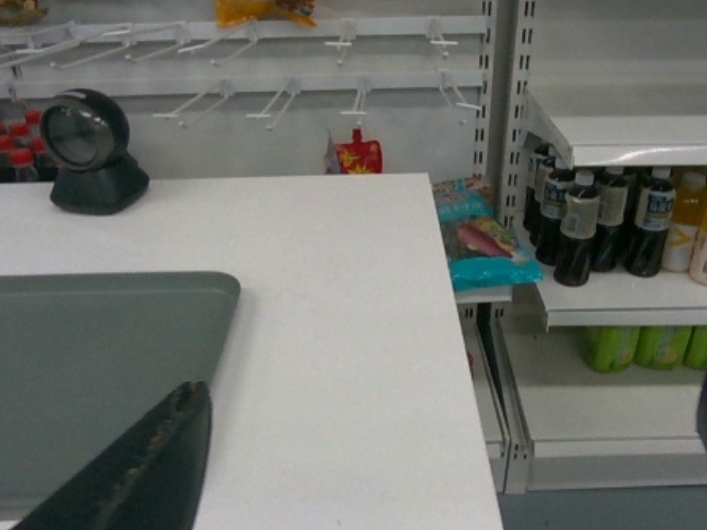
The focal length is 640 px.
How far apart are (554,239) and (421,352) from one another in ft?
2.22

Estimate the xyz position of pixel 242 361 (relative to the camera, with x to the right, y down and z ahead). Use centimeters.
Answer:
(-8.5, 7.4, 49.8)

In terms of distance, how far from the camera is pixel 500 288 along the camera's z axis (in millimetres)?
997

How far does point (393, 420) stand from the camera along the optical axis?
43.9 centimetres

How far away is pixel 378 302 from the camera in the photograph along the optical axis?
22.04 inches

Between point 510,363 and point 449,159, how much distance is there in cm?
43.6

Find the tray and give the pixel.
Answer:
(34, 380)

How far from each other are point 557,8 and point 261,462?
38.90 inches

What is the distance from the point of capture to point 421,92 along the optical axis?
117.6 centimetres

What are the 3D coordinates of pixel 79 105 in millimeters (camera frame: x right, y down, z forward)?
(-290, -171, 690)

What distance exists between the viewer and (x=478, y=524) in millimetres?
364

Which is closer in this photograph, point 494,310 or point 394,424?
point 394,424

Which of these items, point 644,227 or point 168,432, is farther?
point 644,227

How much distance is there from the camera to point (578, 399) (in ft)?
3.94

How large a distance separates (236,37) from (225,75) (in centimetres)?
7.6

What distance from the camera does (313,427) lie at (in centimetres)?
43.7

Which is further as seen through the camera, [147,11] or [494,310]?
[494,310]

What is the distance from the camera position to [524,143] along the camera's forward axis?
120.9 cm
